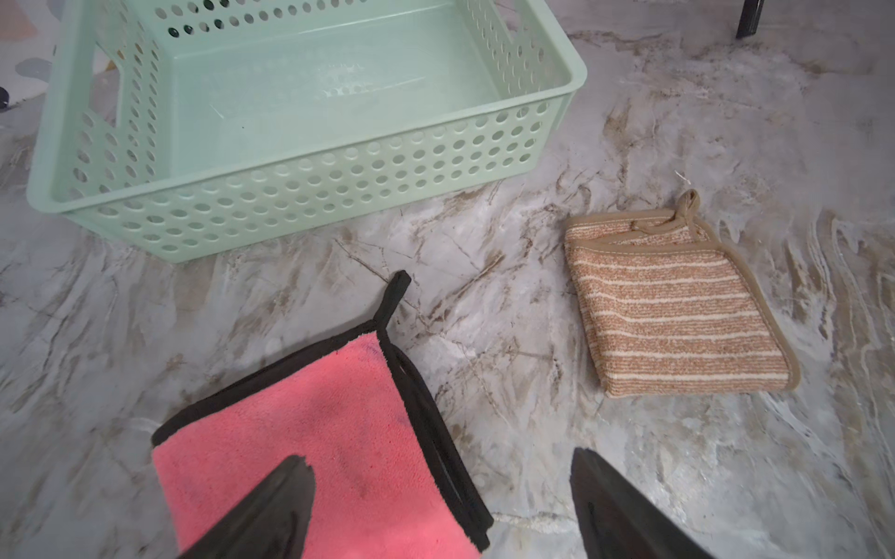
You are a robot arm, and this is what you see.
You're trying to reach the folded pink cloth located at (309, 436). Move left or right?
The folded pink cloth located at (309, 436)? left.
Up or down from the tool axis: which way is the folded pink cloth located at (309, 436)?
The gripper should go down.
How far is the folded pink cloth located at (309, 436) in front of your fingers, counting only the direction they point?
Approx. 2.5 inches.
